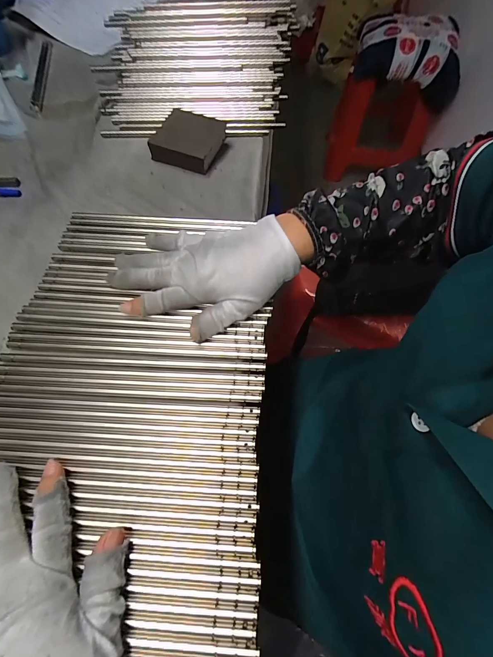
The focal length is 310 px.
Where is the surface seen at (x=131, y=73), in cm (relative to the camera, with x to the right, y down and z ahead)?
(-17.0, -37.8, 45.8)

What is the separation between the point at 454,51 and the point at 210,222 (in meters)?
1.266

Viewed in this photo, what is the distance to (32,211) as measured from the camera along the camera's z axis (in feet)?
1.174

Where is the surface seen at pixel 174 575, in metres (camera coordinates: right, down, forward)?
(-0.045, 0.155, 0.197)

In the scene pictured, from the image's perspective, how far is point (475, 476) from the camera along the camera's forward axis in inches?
4.80

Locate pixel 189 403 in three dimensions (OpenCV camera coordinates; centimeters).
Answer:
(-4.6, 5.9, 24.8)

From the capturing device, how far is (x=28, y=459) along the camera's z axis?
23.0cm

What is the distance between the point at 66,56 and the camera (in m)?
0.531

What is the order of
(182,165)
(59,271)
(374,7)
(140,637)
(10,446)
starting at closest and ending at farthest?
1. (140,637)
2. (10,446)
3. (59,271)
4. (182,165)
5. (374,7)

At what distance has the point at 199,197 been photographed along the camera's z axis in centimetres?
36.5

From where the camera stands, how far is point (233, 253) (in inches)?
10.61

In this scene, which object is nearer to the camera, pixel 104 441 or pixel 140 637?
pixel 140 637

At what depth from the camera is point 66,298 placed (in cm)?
29.8

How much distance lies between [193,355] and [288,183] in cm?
141.6

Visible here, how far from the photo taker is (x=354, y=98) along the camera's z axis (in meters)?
1.107

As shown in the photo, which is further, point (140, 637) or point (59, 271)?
point (59, 271)

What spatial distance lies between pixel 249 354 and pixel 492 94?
1.597 meters

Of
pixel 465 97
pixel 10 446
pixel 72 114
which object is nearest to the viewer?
pixel 10 446

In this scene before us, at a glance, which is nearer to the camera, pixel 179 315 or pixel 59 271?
pixel 179 315

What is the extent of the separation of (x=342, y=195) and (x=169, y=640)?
1.118 ft

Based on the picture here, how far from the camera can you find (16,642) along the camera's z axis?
0.525 ft

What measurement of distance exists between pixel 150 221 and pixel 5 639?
1.094 feet

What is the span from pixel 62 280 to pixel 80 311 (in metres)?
0.046
